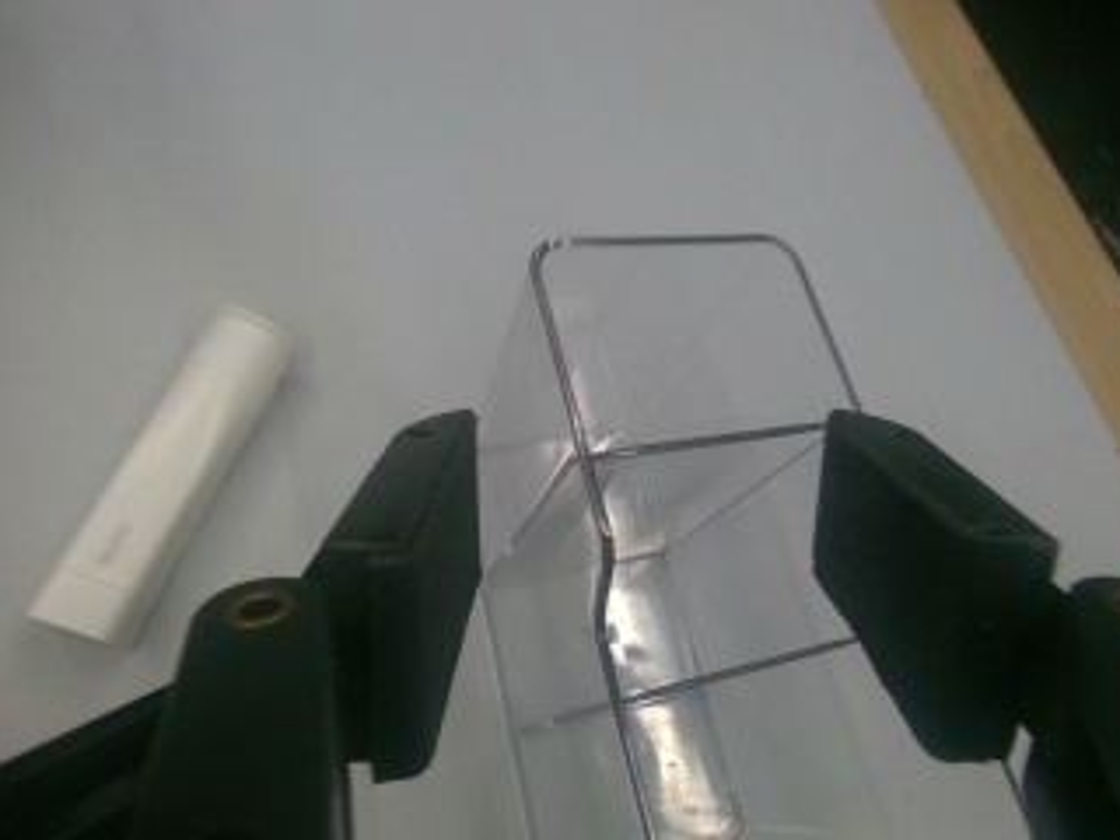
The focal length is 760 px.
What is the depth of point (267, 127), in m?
0.264
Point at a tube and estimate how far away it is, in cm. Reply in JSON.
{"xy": [127, 551], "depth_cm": 17.7}
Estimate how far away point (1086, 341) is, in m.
0.369
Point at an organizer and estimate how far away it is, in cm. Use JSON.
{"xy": [705, 722], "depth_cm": 22.1}
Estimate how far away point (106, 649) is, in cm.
18.5
